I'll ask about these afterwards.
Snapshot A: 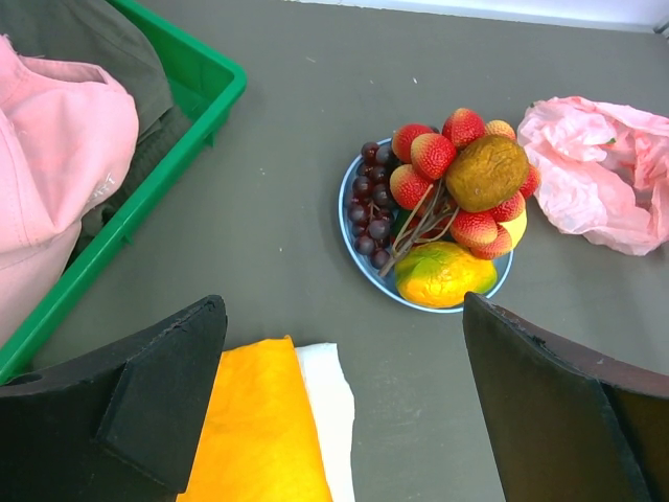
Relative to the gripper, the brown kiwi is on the right.
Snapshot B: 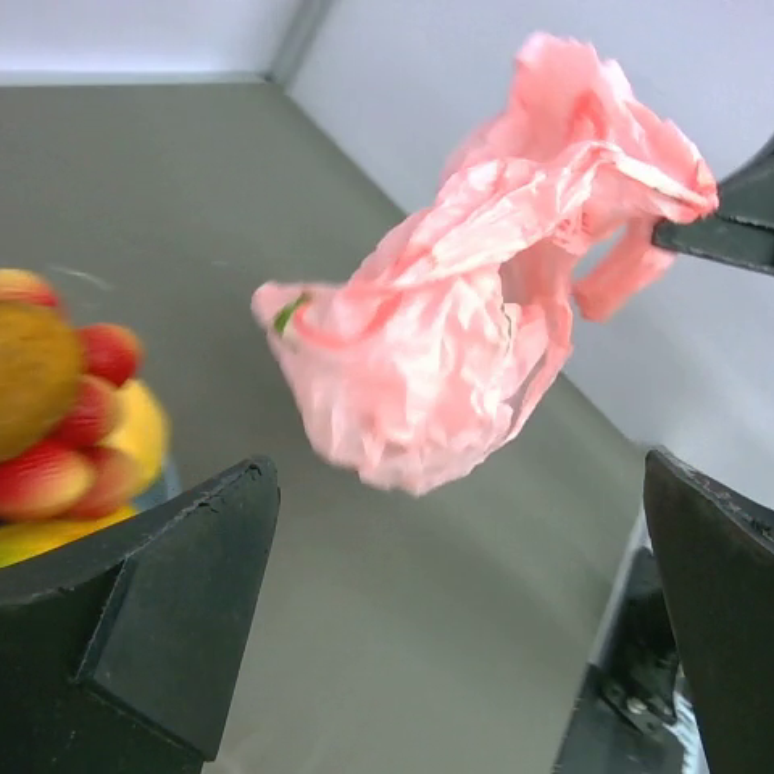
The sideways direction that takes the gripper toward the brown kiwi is left.
